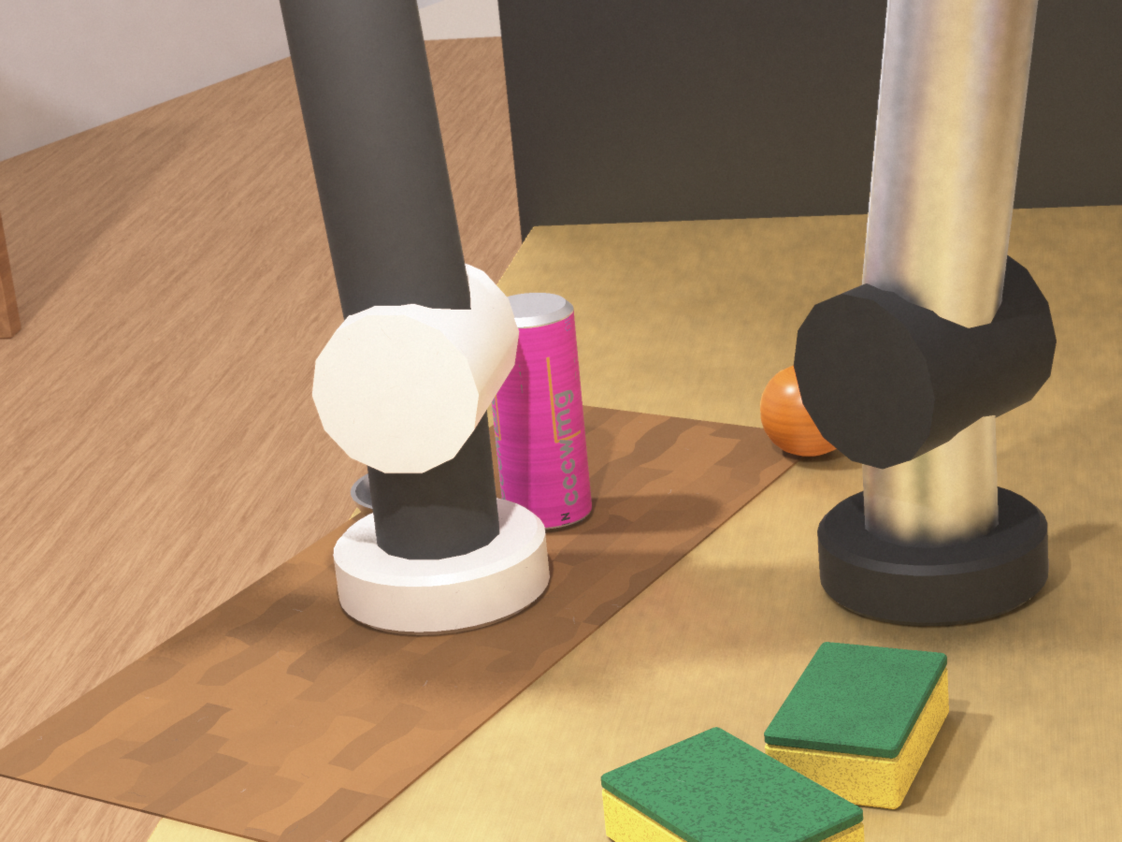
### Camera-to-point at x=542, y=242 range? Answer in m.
1.99 m.

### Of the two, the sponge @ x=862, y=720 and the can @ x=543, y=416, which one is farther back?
The can.

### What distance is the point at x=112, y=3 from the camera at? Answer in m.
5.34 m.

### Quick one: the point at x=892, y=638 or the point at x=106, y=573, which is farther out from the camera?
The point at x=106, y=573.

